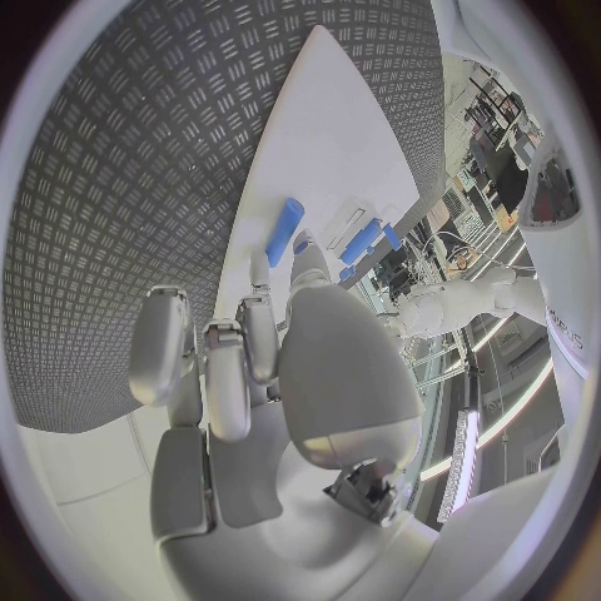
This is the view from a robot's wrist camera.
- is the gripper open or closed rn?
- Partly closed, fingers curled
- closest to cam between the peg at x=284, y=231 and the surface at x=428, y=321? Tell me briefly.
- Looks like the peg at x=284, y=231.
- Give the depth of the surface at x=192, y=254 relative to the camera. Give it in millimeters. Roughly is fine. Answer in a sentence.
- That's 104 millimetres.
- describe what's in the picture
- A wrist view of a grey robot hand with curled fingers reaching toward blue pieces on a white surface, with a dark patterned surface beside it and a cluttered lab in the background.
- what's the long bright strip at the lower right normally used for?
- It looks like a light fixture, normally used to light up a room.
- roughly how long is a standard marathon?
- A marathon is about 42.2 km long.
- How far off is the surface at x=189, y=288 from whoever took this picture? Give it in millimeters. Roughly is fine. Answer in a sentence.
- The camera is 127 millimetres from the surface at x=189, y=288.
